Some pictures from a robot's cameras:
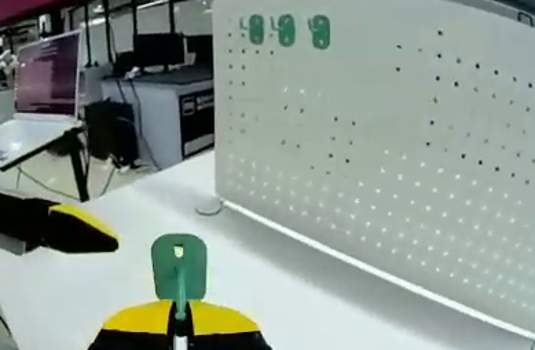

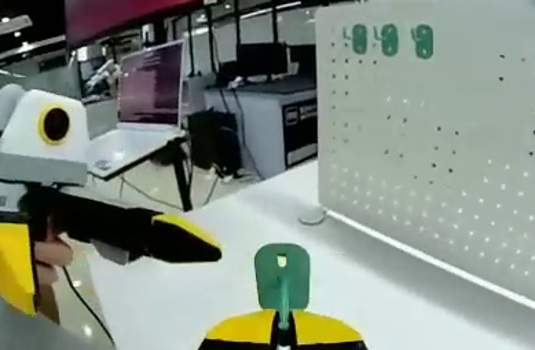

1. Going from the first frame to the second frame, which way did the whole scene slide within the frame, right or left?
right
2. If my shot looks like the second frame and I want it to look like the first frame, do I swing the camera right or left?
right
